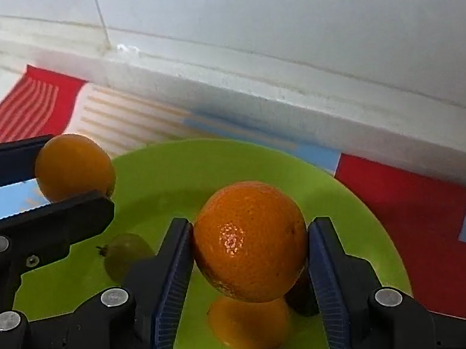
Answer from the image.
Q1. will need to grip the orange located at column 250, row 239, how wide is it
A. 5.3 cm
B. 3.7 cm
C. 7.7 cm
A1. B

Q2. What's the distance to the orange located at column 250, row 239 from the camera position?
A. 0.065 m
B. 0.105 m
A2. B

